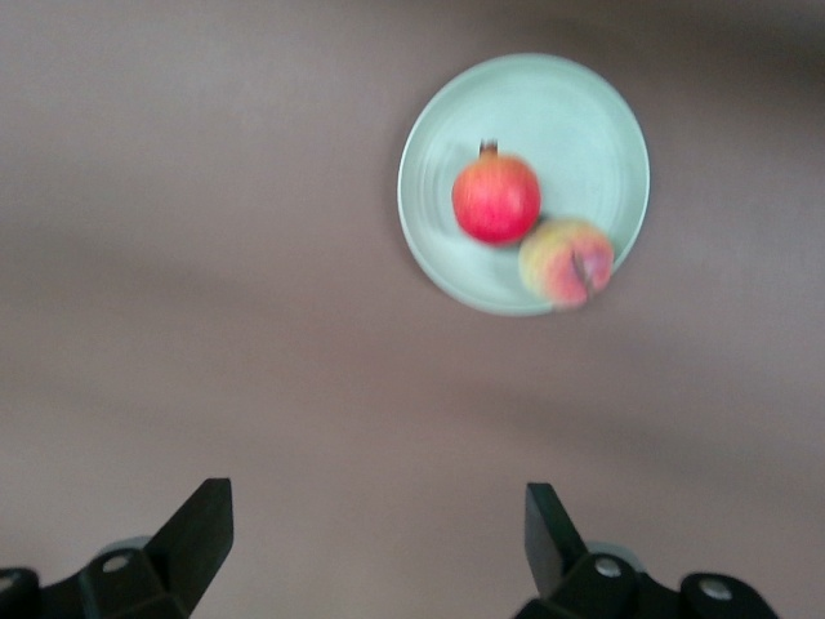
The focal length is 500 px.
- the fruit at (496, 194) width: 2.9 inches.
- spatial distance the fruit at (496, 194) to the plate at (551, 112): 4.4 inches.
- the plate z distance from camera: 17.7 inches.
